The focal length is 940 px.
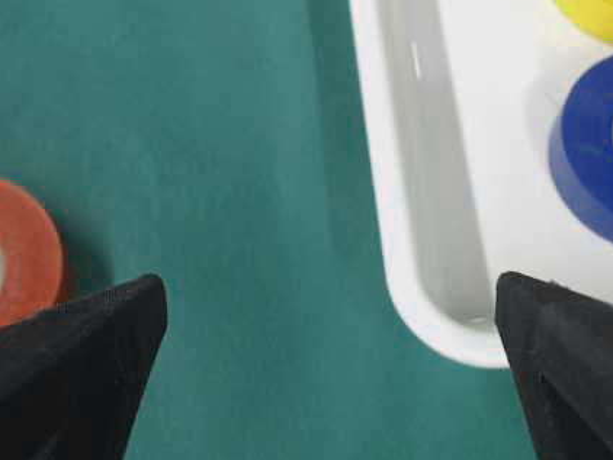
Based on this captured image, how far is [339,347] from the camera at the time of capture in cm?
31.7

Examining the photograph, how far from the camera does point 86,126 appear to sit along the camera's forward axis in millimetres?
352

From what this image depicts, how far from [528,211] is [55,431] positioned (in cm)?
25.0

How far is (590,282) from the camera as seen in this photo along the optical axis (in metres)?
0.329

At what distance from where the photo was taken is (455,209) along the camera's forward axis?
339 mm

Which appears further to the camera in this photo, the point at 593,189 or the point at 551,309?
the point at 593,189

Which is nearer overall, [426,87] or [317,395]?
[317,395]

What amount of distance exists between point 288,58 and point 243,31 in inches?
0.85

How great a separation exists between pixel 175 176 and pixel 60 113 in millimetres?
50

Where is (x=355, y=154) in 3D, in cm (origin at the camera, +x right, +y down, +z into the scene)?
(1.8, -2.8, 34.9)

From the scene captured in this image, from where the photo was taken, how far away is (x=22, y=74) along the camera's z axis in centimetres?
36.1

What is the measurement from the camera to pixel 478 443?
0.997ft

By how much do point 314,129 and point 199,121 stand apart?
4.3 cm

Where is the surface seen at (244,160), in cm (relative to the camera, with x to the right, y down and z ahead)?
(-2.2, -2.5, 34.7)

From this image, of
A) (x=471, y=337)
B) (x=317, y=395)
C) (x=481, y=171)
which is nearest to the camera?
(x=471, y=337)

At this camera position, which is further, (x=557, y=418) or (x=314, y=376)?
(x=314, y=376)

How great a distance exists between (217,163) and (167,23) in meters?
0.065

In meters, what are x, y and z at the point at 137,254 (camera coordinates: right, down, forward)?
(-0.059, 0.009, 0.330)

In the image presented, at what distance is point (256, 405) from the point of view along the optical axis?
30.8cm

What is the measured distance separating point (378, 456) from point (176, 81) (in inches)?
6.27

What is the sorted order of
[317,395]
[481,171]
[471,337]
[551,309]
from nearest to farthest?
[551,309] < [471,337] < [317,395] < [481,171]

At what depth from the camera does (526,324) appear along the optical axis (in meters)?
0.141

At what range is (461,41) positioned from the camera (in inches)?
14.58
